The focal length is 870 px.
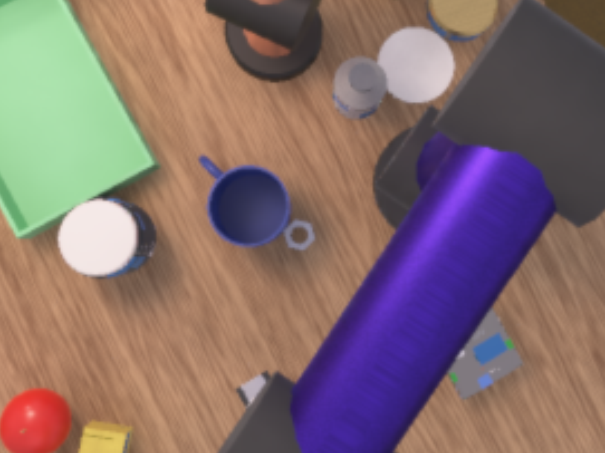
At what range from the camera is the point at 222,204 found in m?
1.028

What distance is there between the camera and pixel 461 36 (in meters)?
1.004

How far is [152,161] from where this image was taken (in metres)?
0.987

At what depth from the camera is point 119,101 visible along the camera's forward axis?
988mm

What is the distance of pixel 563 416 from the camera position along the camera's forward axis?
40.37 inches

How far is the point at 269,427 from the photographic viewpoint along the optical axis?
0.581m

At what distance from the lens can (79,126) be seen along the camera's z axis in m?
1.032

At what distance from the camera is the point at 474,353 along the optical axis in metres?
0.999

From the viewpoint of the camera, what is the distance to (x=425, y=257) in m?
0.544
